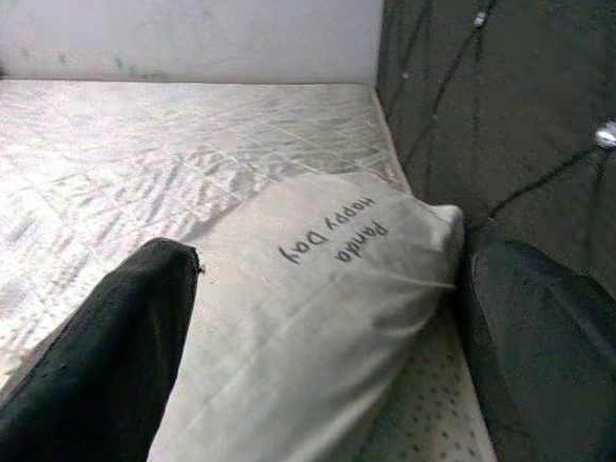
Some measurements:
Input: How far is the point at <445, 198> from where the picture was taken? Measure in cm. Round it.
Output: 64 centimeters
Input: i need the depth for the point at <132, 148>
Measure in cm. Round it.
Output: 102 centimeters
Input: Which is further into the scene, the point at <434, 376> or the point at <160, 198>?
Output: the point at <160, 198>
